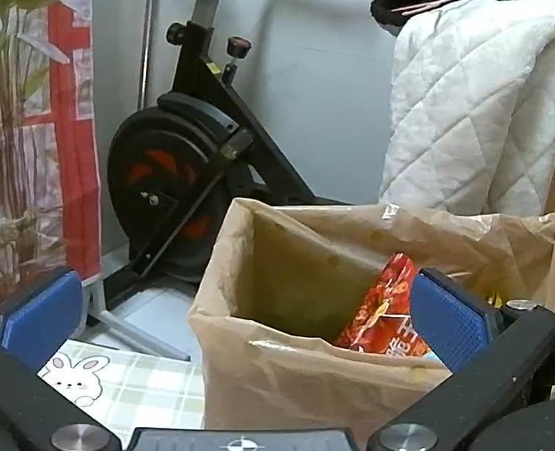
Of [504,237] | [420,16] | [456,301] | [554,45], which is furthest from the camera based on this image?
[420,16]

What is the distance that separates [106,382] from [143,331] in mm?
855

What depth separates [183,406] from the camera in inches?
22.27

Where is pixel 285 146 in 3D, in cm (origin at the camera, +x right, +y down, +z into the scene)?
(2.3, -23.2, 167.5)

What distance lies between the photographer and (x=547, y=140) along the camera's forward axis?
0.84 m

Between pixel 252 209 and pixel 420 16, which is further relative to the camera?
pixel 420 16

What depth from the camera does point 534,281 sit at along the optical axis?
481 mm

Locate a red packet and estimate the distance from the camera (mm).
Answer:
(386, 314), 426 mm

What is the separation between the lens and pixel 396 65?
1.02m

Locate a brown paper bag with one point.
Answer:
[293,377]

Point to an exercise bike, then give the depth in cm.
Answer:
[196,124], 136.7 cm

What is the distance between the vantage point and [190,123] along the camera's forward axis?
137.9 centimetres

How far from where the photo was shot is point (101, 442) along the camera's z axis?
2.54 inches

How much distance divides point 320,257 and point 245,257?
0.07 metres

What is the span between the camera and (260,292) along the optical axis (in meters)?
0.50

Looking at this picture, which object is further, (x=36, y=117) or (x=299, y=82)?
(x=299, y=82)

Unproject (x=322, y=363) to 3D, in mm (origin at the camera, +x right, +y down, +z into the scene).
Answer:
(23, 71, 289)

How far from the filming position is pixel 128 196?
1632 mm

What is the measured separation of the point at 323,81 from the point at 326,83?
1.4cm

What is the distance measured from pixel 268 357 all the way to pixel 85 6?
1.00m

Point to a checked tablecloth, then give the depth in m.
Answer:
(137, 392), 0.578 m

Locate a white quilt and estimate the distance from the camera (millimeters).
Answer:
(472, 102), 835 millimeters
